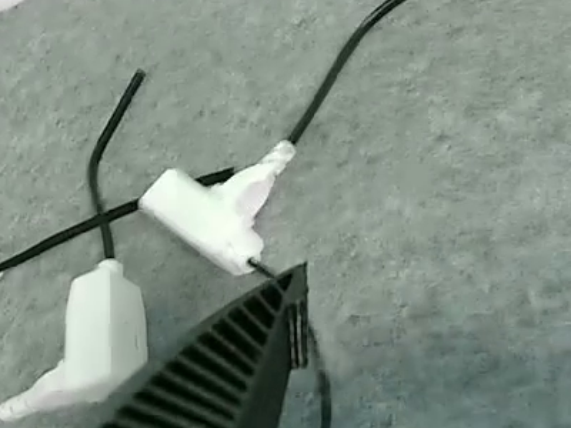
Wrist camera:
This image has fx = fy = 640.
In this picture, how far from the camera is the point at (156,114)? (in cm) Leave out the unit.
33.5
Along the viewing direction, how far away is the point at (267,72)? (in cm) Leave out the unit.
31.4
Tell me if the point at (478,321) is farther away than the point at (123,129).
No.
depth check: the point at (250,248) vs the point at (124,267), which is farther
point at (124,267)
